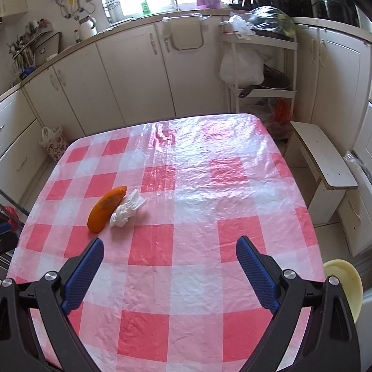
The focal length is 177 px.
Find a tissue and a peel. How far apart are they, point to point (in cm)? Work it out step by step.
Tissue: at (128, 211), depth ~ 23.0 cm
Peel: at (106, 208), depth ~ 24.4 cm
Difference across the image ~ 3.6 cm
Depth difference = 24.4 - 23.0 = 1.4 cm
Distance = sqrt(difference across the image**2 + depth difference**2) = sqrt(3.6**2 + 1.4**2) = 3.9 cm
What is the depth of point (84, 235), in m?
0.239
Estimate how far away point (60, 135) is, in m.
1.121
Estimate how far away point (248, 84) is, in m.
0.649
